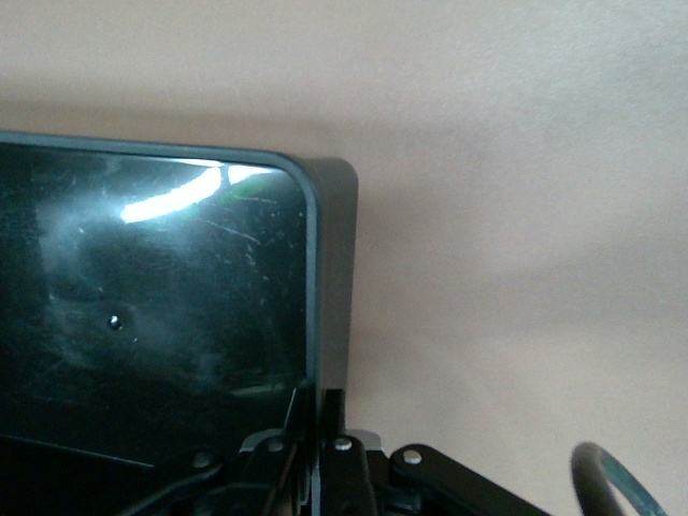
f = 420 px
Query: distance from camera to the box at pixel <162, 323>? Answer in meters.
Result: 0.230 m
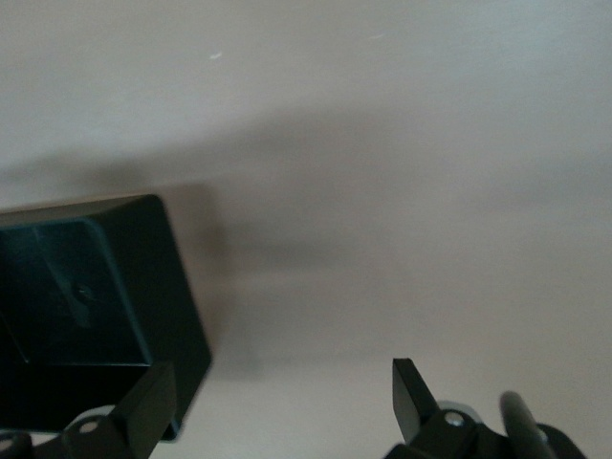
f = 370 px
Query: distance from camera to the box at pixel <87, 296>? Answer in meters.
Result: 0.402 m
